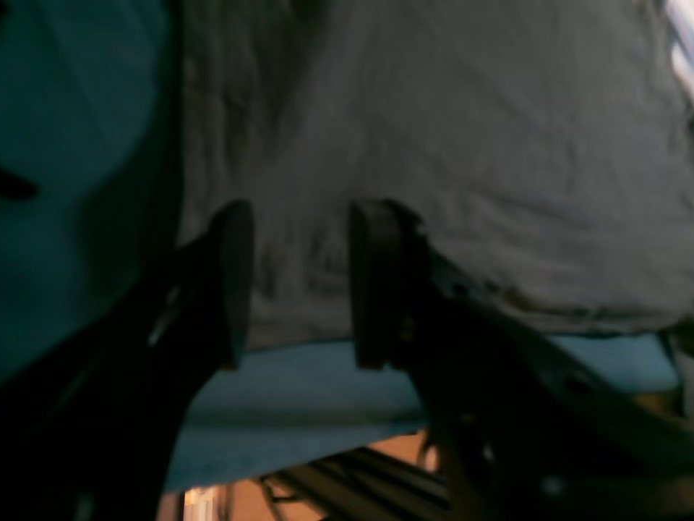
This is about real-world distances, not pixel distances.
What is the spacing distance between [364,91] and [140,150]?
131 millimetres

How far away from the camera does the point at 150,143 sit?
154 mm

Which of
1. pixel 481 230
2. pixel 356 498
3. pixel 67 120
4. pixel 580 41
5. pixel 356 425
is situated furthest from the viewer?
pixel 580 41

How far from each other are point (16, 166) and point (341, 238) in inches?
5.35

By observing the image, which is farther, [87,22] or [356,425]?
[356,425]

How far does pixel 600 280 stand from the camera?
34.9cm

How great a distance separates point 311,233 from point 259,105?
0.07 metres

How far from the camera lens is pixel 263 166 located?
0.600ft

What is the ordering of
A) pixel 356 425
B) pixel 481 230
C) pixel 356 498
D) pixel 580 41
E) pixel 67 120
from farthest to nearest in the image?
1. pixel 580 41
2. pixel 356 498
3. pixel 481 230
4. pixel 356 425
5. pixel 67 120

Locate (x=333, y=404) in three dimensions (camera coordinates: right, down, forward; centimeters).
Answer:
(-0.7, 6.9, 18.8)

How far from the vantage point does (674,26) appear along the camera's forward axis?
603 mm

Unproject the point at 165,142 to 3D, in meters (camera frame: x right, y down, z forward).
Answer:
(-0.076, -0.049, 0.158)

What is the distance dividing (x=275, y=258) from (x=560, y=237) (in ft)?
0.82

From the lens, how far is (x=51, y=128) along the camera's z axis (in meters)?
0.13

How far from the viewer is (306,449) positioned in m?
0.19

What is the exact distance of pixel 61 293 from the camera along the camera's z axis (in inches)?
5.05

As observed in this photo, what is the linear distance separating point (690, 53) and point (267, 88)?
0.74 meters

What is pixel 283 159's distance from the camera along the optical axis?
0.19m

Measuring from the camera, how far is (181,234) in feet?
0.51

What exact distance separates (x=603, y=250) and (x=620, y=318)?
0.06 metres

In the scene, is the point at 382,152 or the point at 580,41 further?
the point at 580,41

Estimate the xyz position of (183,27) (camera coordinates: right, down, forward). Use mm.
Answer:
(-73, -104, 171)

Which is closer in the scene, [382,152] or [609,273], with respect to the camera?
[382,152]
